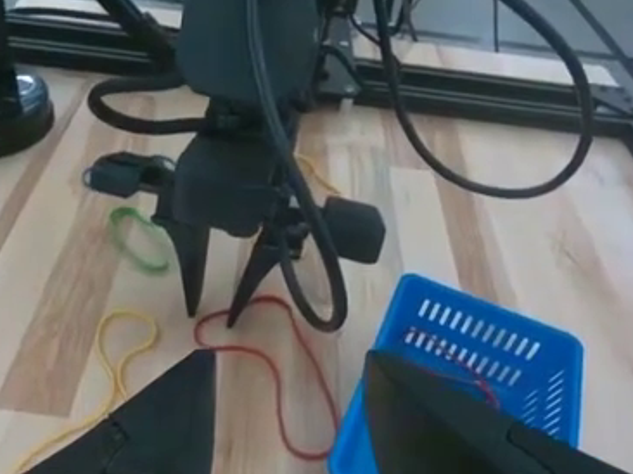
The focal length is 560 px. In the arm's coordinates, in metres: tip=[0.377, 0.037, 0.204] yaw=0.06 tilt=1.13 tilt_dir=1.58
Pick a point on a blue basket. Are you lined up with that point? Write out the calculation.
Blue basket: at (441, 324)
Where the gripper would land, going straight down: below the image
Error right in the image ≈ 0.142 m
Error up in the image ≈ 0.169 m
Image right, in the arm's axes = (cos(yaw), sin(yaw)) = (cos(0.06), sin(0.06)) = (0.998, 0.060)
Image up, in the arm's axes = (-sin(yaw), cos(yaw)) = (-0.060, 0.998)
Move = error right * image right + error up * image up = 0.142 * (0.998, 0.060) + 0.169 * (-0.060, 0.998) = (0.132, 0.177) m
Target = tip + move = (0.377, 0.037) + (0.132, 0.177) = (0.509, 0.214) m
Distance to move = sqrt(0.132^2 + 0.177^2) = 0.221 m
Lined up (within 0.02 m)? 0.221 >= 0.02, so no
